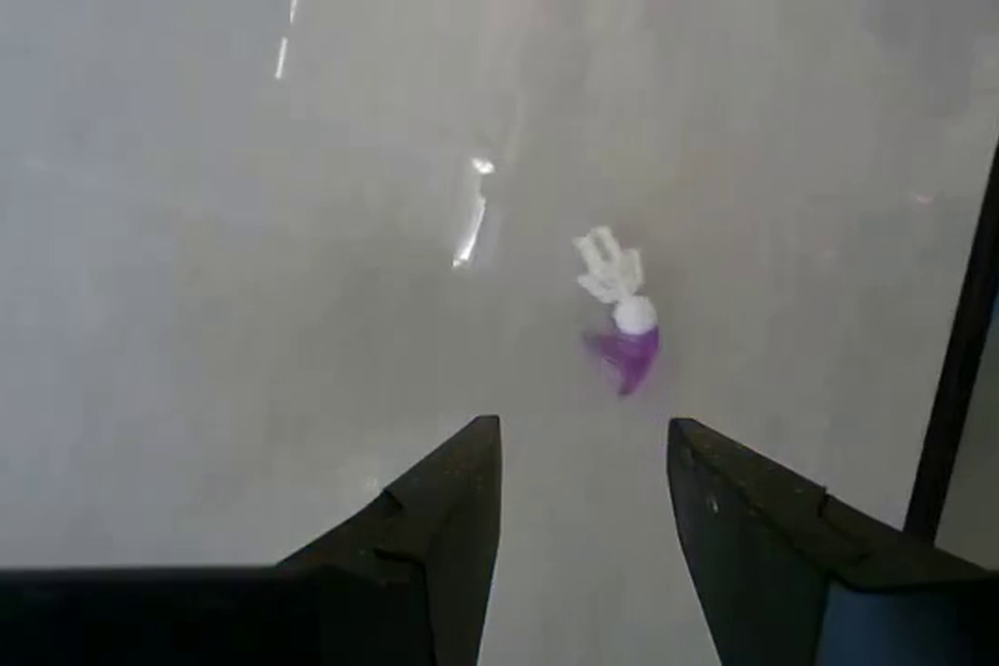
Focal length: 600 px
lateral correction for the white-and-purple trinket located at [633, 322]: Right
